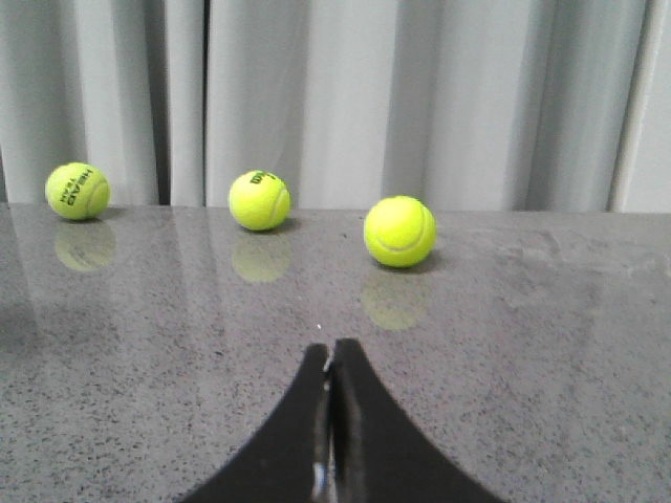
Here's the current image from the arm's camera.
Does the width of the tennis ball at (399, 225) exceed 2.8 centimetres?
yes

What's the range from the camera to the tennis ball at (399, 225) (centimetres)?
The tennis ball at (399, 225) sits about 45 centimetres away.

